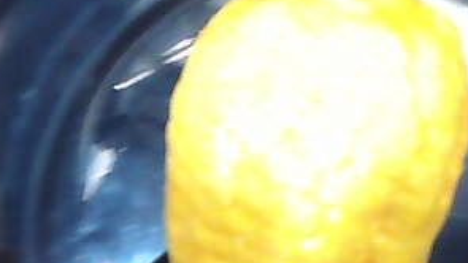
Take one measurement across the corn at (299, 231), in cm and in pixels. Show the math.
Actual size ~ 3.5 cm
Opposite edges: (166, 227), (436, 236)
Apparent size = sqrt((436 - 166)**2 + (236 - 227)**2) = 270 px
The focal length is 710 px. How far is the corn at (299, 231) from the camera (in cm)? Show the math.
Depth = focal length * actual size / apparent size = 710 * 3.5 / 270 = 9.2 cm
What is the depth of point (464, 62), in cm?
9.1
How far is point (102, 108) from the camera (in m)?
0.172
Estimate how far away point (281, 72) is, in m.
0.082
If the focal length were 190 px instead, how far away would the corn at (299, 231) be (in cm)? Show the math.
Depth = focal length * actual size / apparent size = 190 * 3.5 / 270 = 2.5 cm
